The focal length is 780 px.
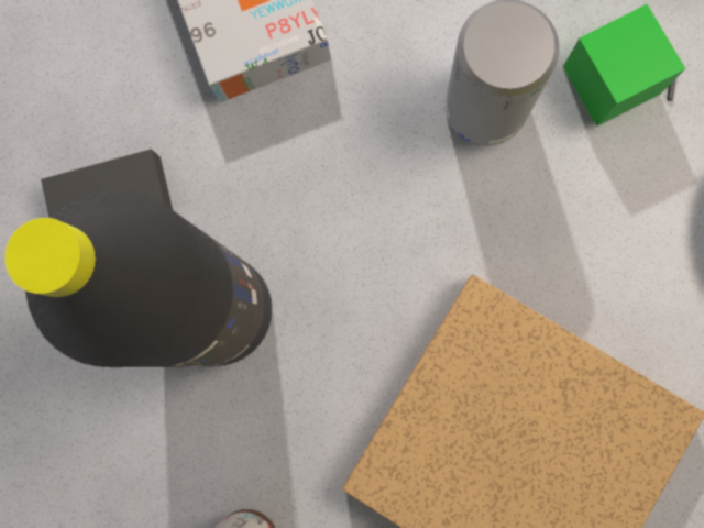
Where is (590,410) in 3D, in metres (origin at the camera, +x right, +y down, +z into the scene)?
(0.170, 0.105, 0.560)

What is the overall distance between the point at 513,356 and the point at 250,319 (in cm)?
19.2

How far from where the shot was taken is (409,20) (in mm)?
637

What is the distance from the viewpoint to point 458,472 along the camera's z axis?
55.9cm

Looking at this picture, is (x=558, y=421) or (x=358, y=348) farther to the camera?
(x=358, y=348)

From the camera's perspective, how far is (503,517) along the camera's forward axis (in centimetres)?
55.3

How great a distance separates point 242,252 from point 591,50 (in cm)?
30.3

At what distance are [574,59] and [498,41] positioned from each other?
12.0 cm

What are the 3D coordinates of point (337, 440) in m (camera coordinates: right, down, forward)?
(-0.011, 0.135, 0.598)

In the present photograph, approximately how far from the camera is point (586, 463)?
555 millimetres

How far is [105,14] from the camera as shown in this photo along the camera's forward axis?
0.651 metres

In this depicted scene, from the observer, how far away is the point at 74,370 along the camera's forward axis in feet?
2.016

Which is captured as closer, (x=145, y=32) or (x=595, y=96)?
(x=595, y=96)

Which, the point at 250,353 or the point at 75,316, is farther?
the point at 250,353

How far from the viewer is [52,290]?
305 mm

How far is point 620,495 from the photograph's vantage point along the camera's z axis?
1.809 feet

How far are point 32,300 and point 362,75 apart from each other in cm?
35.6
